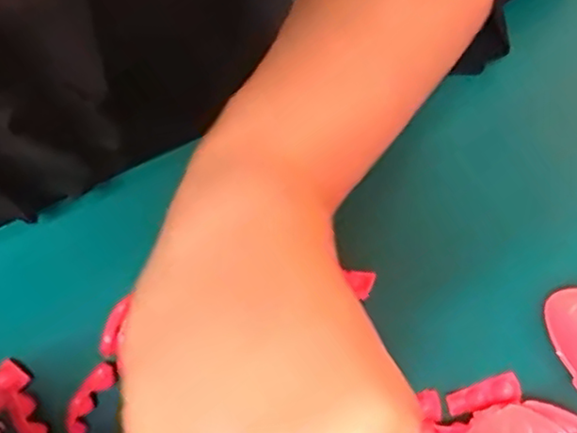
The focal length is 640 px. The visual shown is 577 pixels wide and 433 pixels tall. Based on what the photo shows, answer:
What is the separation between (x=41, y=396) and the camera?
0.25 meters

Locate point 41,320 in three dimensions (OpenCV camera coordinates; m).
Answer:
(-0.092, 0.041, 0.261)

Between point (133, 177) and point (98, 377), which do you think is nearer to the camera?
point (98, 377)

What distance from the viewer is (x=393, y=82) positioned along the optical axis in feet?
0.73

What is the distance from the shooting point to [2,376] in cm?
24.9

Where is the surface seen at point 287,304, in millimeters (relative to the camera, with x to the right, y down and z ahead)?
(0, 22, 157)

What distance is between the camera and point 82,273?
264 mm

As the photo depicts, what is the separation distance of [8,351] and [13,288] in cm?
2.4

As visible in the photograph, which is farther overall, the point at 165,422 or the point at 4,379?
the point at 4,379

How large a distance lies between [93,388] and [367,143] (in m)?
0.14

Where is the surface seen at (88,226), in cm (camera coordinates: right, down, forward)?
(-7.7, 0.5, 26.9)

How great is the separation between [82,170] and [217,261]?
0.372 feet

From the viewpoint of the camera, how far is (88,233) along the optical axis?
0.27 m

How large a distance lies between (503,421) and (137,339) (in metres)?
0.14

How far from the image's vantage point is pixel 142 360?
156mm

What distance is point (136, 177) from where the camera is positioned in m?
0.27

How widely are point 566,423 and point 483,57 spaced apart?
15.2 centimetres

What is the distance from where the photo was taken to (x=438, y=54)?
23.1 centimetres

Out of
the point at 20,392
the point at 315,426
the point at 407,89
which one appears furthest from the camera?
the point at 20,392

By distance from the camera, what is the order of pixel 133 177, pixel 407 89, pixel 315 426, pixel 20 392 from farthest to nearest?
1. pixel 133 177
2. pixel 20 392
3. pixel 407 89
4. pixel 315 426

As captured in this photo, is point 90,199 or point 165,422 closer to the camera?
point 165,422

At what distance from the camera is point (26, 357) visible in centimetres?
25.7

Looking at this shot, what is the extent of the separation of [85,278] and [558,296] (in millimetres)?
184
